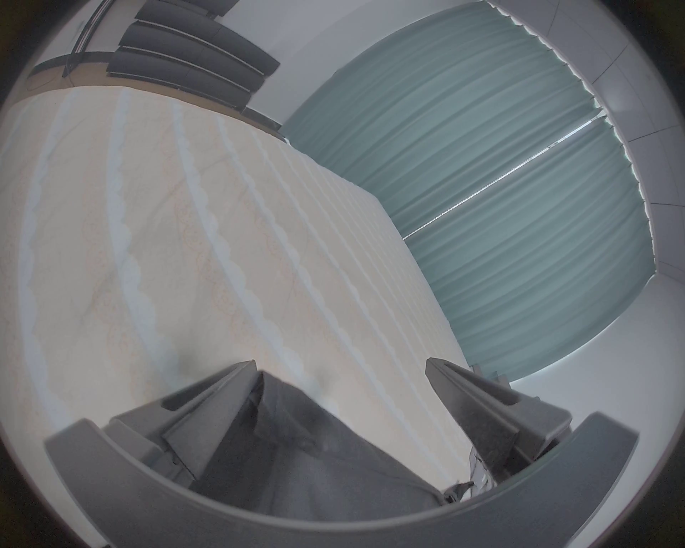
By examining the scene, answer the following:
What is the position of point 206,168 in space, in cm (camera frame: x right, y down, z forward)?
(-15.1, -11.7, 15.7)

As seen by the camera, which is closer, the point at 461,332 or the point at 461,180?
the point at 461,180

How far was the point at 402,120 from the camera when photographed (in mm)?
1155

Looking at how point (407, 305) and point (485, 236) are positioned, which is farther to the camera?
point (485, 236)

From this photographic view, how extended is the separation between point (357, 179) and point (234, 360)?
1614 millimetres

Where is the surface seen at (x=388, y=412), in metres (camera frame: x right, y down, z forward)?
(0.059, 0.178, 0.200)

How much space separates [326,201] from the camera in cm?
38.9

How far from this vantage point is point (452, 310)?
1.36 m

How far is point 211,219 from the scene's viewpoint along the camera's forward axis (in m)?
0.14

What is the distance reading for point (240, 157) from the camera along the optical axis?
21.4 centimetres

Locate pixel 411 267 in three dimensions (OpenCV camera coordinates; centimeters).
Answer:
(32.0, -2.9, 82.3)

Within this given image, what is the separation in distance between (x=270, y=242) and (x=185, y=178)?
112 millimetres

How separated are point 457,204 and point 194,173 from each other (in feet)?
4.83

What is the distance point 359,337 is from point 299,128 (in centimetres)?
212.7

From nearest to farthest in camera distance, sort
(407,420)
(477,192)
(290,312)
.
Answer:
(290,312)
(407,420)
(477,192)

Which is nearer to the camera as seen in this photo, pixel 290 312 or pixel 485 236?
pixel 290 312

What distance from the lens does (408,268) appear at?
2.432 ft

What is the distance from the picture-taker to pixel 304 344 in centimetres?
16.2

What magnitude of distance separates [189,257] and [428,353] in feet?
1.70

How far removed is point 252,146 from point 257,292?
0.27 m

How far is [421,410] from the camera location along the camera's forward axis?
26.8 centimetres

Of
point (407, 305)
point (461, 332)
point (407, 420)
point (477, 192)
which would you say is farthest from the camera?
point (461, 332)

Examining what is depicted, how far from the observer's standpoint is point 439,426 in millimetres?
290
